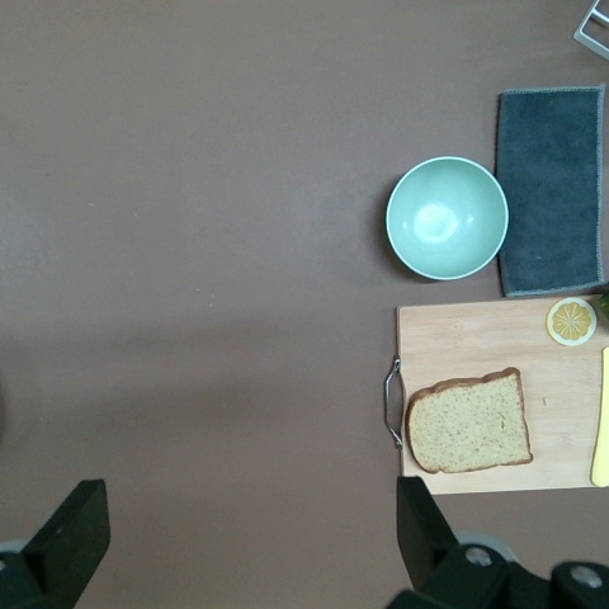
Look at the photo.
Suppose a half-photo thumbnail must exclude the mint-green bowl seen at (448, 209). Which half, left or right, should it show?
=> left
If a hand at the photo's centre retreats from the cutting board seen at (476, 339), does it go left or right?
=> left
To centre the cutting board seen at (476, 339), which direction would be productive to pan, left or right?
=> right
